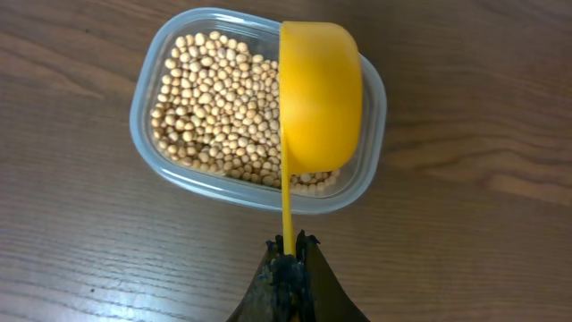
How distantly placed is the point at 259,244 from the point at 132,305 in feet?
0.36

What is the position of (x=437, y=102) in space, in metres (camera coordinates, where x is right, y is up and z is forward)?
(0.156, 0.058, 0.292)

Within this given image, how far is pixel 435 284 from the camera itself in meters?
0.27

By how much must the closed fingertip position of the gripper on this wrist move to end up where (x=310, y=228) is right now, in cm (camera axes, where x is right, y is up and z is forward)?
(2.4, -2.6, 16.0)

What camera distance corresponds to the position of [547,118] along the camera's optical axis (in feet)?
1.03

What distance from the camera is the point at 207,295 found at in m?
0.23

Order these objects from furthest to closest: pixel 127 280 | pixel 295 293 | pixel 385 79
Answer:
1. pixel 385 79
2. pixel 127 280
3. pixel 295 293

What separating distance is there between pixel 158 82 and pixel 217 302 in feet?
0.58

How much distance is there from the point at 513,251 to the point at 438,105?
164 millimetres

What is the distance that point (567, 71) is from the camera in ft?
1.07

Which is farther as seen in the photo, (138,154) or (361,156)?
(138,154)

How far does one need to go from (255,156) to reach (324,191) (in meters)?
0.06

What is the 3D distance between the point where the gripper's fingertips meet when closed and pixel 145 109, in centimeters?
13.4

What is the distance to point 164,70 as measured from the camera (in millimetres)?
185

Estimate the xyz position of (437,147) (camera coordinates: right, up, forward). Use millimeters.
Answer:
(152, 12, 285)

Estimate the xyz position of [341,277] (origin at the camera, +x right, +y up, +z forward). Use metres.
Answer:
(0.052, -0.104, 0.254)

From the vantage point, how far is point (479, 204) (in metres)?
0.29

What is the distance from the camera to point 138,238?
23.2cm

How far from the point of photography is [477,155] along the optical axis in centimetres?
29.3

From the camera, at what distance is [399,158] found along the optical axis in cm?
27.6

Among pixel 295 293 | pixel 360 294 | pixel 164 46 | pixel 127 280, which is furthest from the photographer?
pixel 360 294

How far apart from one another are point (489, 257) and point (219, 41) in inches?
12.29

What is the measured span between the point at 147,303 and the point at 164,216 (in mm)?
69

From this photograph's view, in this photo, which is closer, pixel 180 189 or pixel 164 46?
pixel 164 46

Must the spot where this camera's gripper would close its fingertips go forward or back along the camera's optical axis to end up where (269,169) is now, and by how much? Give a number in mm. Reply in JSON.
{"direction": "forward", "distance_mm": 115}

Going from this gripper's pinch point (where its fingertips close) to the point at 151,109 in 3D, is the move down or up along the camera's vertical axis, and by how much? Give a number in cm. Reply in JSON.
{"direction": "up", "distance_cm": 6.6}

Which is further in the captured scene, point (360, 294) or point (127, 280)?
point (360, 294)
